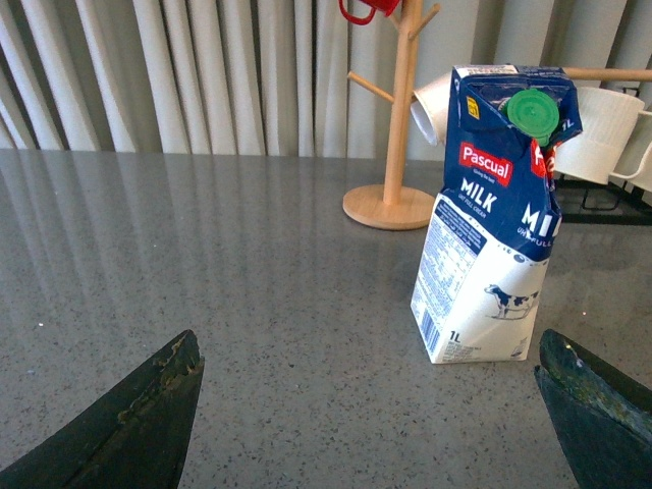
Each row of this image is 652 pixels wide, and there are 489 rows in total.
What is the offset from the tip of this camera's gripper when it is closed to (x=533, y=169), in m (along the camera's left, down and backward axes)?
(-0.103, -0.065, -0.117)

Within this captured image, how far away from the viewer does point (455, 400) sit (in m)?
0.27

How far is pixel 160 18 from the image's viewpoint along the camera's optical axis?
633mm

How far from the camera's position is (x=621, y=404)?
0.07 metres

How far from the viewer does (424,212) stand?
514 mm

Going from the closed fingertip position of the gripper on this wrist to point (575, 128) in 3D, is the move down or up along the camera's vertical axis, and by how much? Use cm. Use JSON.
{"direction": "up", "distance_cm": 8.8}

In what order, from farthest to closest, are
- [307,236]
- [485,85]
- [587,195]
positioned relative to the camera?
[587,195], [307,236], [485,85]

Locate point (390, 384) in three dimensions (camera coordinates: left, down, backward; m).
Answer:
(-0.045, 0.094, -0.284)

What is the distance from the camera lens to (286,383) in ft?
0.93

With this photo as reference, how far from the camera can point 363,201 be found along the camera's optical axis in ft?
1.76

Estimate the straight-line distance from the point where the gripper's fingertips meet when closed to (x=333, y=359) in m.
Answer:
0.21

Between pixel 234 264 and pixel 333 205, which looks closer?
pixel 234 264

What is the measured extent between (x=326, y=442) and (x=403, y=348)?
10.2 cm

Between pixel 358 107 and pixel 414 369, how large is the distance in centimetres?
51.7

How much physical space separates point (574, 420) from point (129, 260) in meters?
0.42

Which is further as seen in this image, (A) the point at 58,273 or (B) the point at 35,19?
(B) the point at 35,19

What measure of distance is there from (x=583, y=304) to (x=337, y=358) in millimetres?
243

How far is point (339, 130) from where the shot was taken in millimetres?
718

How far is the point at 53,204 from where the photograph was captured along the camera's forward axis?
21.17 inches

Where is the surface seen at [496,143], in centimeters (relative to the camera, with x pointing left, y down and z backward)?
(-10.1, -6.4, -23.9)

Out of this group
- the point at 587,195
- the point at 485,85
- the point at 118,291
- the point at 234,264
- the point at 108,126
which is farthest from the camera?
the point at 108,126

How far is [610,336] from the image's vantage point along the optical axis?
336 millimetres

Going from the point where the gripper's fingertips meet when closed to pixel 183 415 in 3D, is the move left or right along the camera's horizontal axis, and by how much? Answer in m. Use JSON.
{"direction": "left", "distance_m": 0.040}

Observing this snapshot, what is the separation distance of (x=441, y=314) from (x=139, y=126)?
67.7 centimetres

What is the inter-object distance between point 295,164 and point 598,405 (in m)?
0.67

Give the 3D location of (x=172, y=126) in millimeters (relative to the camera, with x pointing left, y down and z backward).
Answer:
(274, -221, -722)

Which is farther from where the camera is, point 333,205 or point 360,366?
point 333,205
